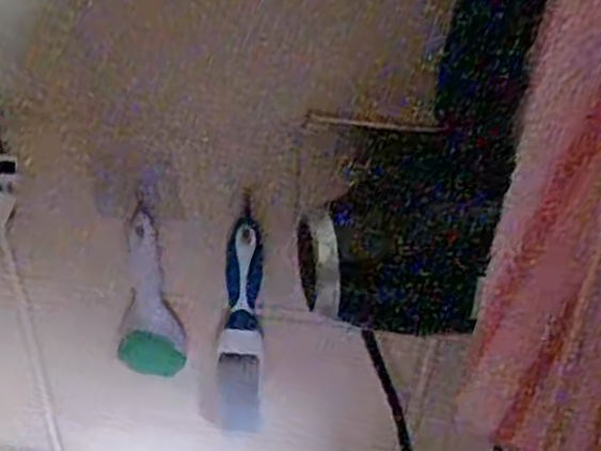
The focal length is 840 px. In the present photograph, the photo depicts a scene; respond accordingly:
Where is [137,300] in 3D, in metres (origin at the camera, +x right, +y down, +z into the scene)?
(-0.114, 0.053, 0.574)

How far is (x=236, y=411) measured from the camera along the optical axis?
62.2 cm

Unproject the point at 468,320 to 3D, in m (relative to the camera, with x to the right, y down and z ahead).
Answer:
(0.083, 0.048, 0.420)

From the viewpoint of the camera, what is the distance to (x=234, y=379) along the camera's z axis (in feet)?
2.000

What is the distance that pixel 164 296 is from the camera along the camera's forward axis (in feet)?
1.898

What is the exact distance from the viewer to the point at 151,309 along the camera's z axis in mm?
578

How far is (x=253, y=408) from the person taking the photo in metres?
0.621

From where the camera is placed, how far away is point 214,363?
605 millimetres

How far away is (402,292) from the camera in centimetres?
41.5

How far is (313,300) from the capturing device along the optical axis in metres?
0.436

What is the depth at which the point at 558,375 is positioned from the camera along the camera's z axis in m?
0.357
